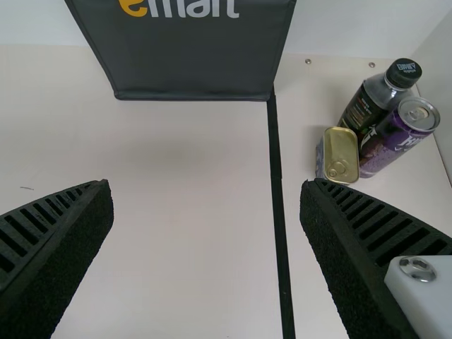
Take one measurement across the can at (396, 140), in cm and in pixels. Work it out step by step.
Physical span ≈ 5.4 cm
Endpoints: (382, 121), (405, 152)
Span in the image = √((405 - 382)² + (152 - 121)²) = 39 px
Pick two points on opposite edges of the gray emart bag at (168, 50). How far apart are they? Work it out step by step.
Physical span ≈ 28.9 cm
Endpoints: (93, 50), (282, 50)
Span in the image = 282 - 93 = 189 px
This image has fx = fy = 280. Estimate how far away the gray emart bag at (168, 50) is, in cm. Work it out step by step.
Distance = focal length × physical span / span in the image = 280 × 28.9 / 189 = 42.8 cm
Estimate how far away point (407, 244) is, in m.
0.074
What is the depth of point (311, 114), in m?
0.533
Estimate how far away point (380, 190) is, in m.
0.473
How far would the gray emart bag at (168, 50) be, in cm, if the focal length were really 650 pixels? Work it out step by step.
Distance = focal length × physical span / span in the image = 650 × 28.9 / 189 = 99.4 cm
